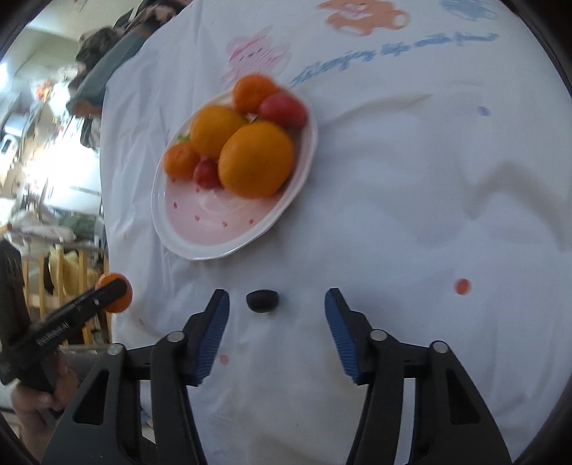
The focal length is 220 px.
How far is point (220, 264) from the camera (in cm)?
19.6
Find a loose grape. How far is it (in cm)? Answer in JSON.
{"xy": [263, 300], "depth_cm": 15.4}
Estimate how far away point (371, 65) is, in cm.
14.1
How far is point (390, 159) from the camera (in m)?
0.13
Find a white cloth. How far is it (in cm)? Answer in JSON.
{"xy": [411, 200], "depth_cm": 12.2}
